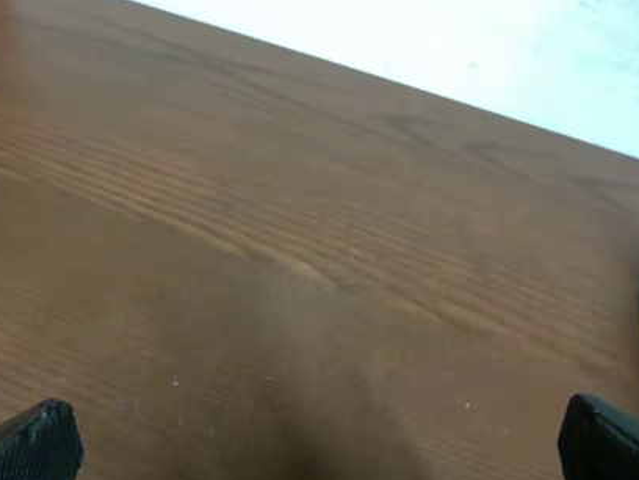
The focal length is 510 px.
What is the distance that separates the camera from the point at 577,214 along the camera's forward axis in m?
0.463

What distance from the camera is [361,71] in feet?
1.947

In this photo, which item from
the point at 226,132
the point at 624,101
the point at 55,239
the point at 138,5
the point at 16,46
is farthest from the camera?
the point at 138,5

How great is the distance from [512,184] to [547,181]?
4.6cm

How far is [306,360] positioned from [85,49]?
15.65 inches

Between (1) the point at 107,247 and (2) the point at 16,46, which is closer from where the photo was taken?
(1) the point at 107,247

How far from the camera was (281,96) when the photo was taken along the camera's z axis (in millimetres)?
508

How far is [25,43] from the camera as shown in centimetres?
47.7

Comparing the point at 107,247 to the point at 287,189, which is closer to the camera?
the point at 107,247

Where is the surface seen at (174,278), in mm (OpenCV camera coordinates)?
(-88, 23, 305)

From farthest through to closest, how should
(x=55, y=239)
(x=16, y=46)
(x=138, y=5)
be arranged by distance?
(x=138, y=5) → (x=16, y=46) → (x=55, y=239)

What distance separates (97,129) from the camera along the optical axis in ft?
1.313

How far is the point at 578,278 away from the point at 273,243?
23.6cm

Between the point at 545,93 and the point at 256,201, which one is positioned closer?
the point at 256,201

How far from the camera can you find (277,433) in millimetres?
247

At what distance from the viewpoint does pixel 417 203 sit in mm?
420

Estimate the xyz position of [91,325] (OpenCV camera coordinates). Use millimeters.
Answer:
(-122, 46, 268)

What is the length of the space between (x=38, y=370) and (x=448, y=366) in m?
0.221

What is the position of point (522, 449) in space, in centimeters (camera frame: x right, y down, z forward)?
(10.8, 11.1, 27.1)

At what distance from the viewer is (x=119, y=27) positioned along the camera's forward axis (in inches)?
21.46

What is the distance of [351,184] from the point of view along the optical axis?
0.419 meters

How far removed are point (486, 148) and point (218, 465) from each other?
1.348ft

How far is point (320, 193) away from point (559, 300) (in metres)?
0.193
